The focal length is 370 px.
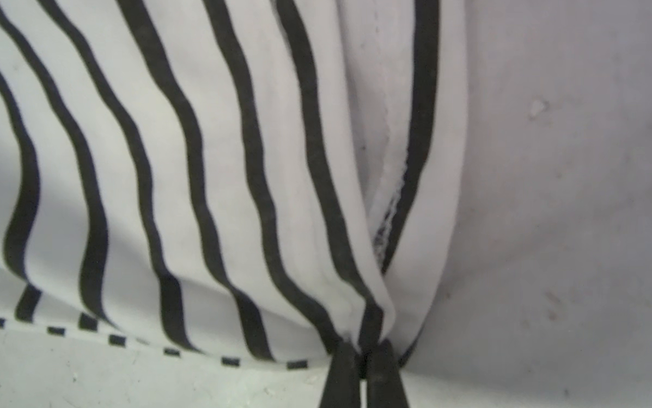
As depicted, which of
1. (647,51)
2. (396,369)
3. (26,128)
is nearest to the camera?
(647,51)

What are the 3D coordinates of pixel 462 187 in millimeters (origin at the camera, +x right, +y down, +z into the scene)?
(31, -4, 81)

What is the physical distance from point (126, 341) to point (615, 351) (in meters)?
0.139

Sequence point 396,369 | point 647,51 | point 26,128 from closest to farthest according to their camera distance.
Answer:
point 647,51 < point 396,369 < point 26,128

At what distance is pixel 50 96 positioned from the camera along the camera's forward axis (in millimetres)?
100

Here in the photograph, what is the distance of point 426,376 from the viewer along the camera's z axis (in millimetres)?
102

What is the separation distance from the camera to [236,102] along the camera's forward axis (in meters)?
0.087

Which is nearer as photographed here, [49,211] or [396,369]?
[396,369]

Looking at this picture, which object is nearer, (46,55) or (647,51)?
(647,51)

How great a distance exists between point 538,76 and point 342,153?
44 mm

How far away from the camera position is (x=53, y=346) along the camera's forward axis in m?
0.146

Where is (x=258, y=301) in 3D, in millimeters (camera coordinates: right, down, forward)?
(-18, 24, 109)

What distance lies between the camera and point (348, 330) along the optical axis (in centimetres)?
9.9

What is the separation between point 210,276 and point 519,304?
0.269ft

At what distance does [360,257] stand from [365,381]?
2.5 cm

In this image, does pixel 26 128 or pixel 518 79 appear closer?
pixel 518 79

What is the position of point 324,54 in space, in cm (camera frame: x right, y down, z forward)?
(0.0, -3.0, 7.6)

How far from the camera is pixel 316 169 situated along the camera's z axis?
3.45 inches

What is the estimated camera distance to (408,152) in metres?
0.081

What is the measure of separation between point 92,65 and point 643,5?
0.120 m

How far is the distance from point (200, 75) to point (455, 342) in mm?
88

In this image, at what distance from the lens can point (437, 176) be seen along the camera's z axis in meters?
0.081

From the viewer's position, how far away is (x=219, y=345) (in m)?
0.113
